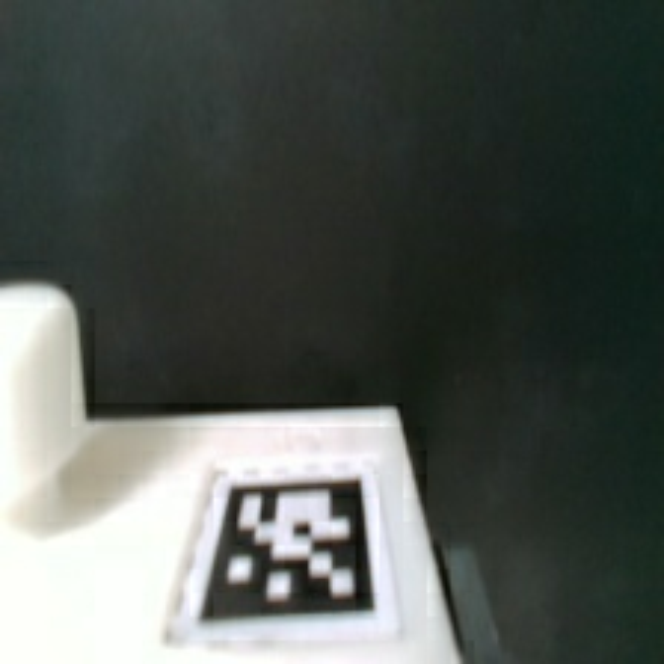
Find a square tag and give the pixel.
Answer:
(297, 552)

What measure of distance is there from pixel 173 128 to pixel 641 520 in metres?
0.11

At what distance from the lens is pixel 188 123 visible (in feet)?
0.29

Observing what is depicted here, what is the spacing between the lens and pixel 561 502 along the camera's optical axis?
101 mm

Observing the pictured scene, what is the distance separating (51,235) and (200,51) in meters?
0.04

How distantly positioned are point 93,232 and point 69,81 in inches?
0.64

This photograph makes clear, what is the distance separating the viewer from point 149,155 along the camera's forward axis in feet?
0.29

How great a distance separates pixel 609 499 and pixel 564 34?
0.182 ft

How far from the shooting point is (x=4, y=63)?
3.45 inches

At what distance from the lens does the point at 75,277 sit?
9.4 centimetres

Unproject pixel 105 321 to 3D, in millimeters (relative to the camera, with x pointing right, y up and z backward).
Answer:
(-47, 1, -95)

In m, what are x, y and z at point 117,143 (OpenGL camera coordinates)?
(-0.042, 0.020, -0.090)

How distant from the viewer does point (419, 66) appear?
0.09 metres

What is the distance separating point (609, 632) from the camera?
0.345 feet

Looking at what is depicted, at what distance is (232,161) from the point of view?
0.296 ft
